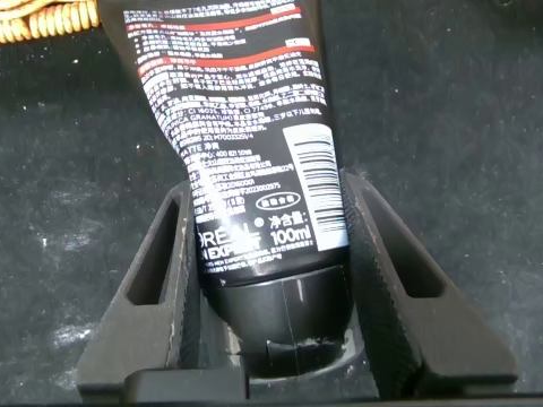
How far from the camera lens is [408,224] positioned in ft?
0.489

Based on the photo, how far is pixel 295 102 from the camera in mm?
114

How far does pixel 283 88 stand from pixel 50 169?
8.7cm

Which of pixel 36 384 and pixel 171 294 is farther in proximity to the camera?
pixel 36 384

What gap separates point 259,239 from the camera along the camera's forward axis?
101mm

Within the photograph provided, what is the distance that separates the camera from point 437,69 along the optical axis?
15.1 centimetres

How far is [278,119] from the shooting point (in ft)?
0.363

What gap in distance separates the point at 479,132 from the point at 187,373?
0.147 m

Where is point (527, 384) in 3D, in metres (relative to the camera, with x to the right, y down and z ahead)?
(0.105, 0.075, 0.159)

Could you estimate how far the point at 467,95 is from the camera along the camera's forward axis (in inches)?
6.07

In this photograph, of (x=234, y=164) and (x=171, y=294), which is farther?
(x=234, y=164)

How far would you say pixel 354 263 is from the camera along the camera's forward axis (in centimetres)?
10.6

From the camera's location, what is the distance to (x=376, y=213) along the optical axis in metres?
0.104

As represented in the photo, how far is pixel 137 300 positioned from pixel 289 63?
84 millimetres

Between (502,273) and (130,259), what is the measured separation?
0.148 meters

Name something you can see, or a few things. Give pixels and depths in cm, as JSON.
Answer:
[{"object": "black tube", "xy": [251, 147], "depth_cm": 10.7}]

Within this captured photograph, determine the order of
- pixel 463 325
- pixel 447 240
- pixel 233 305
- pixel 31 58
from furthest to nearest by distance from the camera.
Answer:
1. pixel 447 240
2. pixel 31 58
3. pixel 233 305
4. pixel 463 325

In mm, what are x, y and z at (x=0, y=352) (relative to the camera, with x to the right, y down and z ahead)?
(-96, 53, 121)
